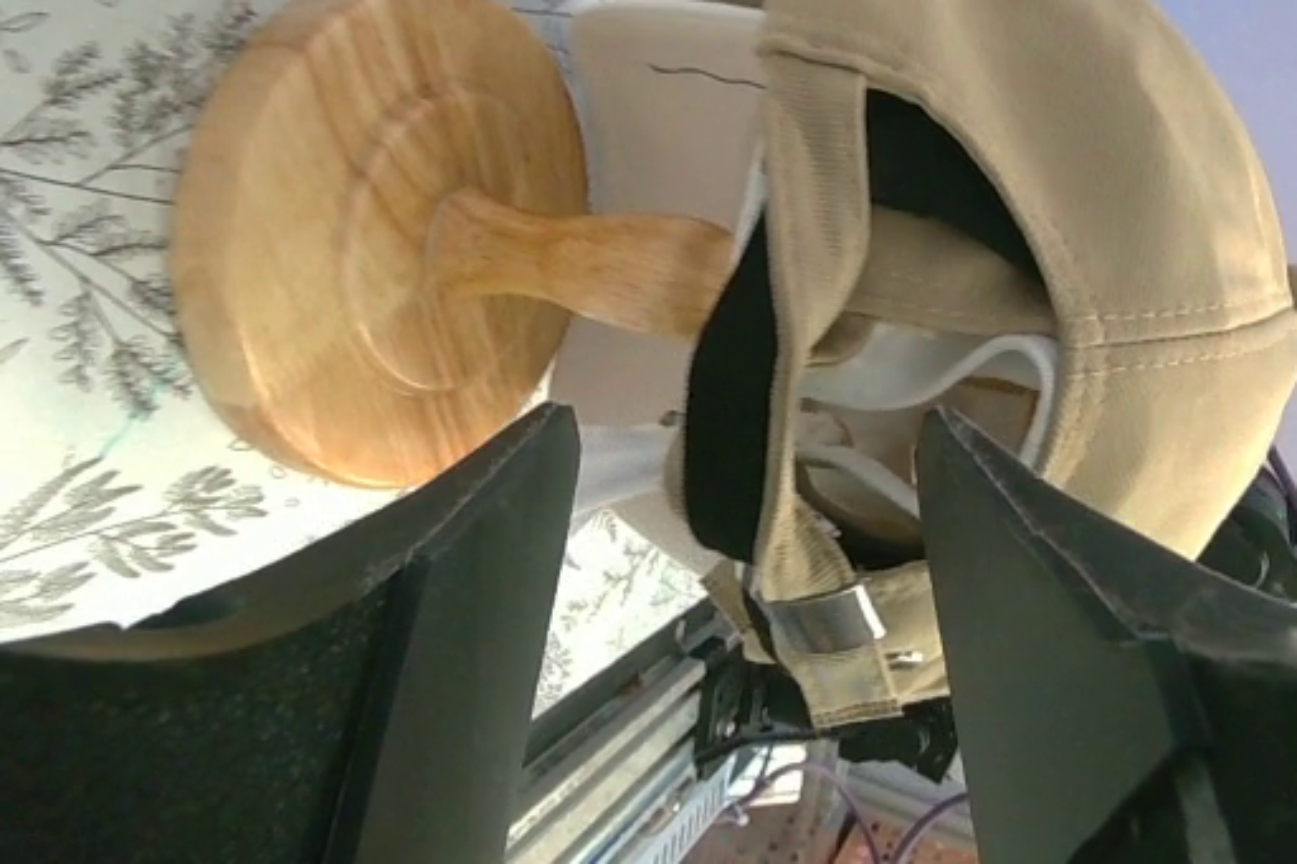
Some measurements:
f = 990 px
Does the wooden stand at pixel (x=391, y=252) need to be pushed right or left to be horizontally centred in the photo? right
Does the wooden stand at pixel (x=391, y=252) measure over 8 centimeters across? yes
